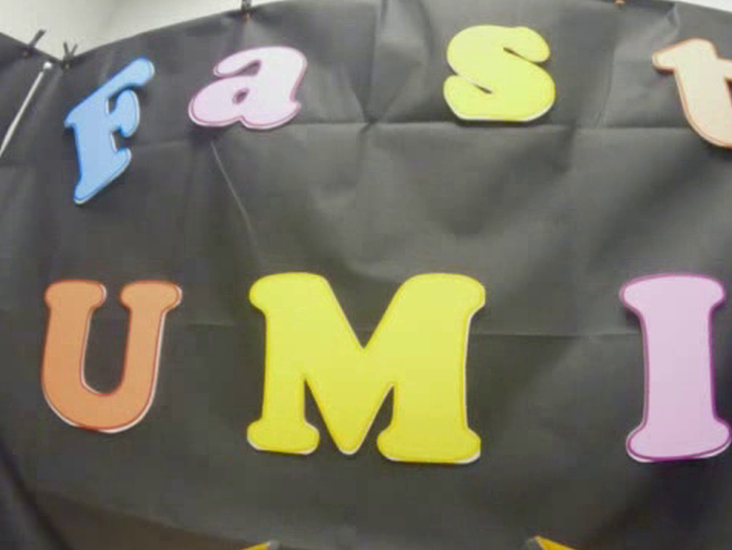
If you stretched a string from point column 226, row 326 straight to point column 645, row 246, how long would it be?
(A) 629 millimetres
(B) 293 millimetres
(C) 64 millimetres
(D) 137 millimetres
A
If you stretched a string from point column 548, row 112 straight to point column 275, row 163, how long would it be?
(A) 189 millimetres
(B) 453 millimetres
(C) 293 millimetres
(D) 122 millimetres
B
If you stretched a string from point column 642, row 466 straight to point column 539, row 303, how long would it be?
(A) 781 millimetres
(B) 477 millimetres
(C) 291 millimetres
C
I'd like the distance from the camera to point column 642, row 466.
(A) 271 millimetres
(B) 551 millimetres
B
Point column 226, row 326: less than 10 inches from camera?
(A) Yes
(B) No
B
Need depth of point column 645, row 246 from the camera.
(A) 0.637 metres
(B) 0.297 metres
A
